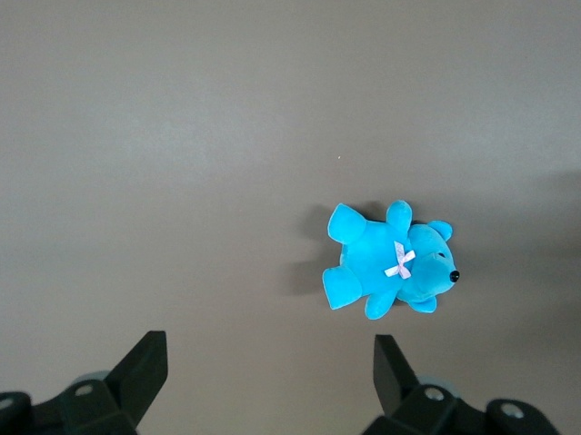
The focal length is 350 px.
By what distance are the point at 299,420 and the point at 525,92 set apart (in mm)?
642

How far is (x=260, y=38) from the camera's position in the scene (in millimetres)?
521

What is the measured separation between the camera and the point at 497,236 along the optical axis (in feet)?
1.80

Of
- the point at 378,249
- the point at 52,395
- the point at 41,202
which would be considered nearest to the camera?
the point at 378,249

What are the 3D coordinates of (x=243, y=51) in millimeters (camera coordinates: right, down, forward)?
(-70, -247, 525)

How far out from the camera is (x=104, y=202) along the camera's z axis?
57.1cm

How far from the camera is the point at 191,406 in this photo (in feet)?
2.04

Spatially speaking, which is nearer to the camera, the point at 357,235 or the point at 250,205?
the point at 357,235

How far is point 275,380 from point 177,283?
0.24 meters

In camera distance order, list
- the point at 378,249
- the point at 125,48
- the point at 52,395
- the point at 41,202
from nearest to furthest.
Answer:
the point at 378,249 → the point at 125,48 → the point at 41,202 → the point at 52,395

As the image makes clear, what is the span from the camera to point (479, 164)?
534mm

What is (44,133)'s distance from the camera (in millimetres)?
560

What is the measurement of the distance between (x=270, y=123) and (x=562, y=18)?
0.44m

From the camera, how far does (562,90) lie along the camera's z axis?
514 mm

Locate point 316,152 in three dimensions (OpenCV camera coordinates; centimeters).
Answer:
(4.0, -10.0, 54.3)

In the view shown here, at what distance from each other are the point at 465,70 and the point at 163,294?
58.7 cm

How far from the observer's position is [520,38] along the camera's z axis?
0.51 metres

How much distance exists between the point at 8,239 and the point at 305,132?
52.5cm

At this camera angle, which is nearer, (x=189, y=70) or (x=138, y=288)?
(x=189, y=70)

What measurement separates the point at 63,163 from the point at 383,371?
0.61 m

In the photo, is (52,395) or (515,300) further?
(52,395)

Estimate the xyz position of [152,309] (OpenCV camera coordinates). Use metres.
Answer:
(-0.234, 0.155, 0.594)

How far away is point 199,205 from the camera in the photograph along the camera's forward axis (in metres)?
0.56
